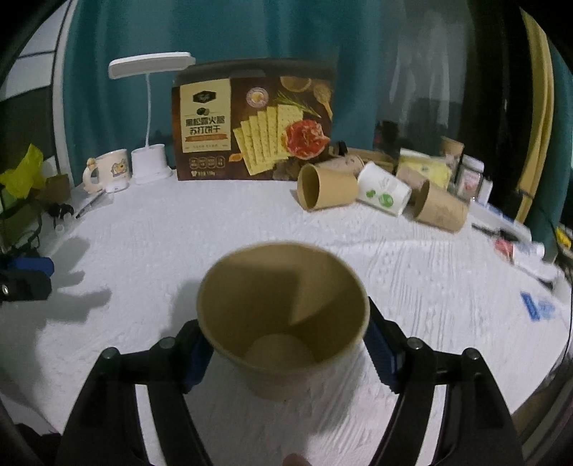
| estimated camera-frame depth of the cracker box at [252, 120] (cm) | 37.4 |
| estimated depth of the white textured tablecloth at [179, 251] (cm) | 23.9 |
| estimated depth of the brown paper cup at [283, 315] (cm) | 14.0 |
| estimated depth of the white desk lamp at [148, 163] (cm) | 43.2 |
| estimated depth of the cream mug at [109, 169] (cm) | 38.1 |
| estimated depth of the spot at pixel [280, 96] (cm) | 34.8 |
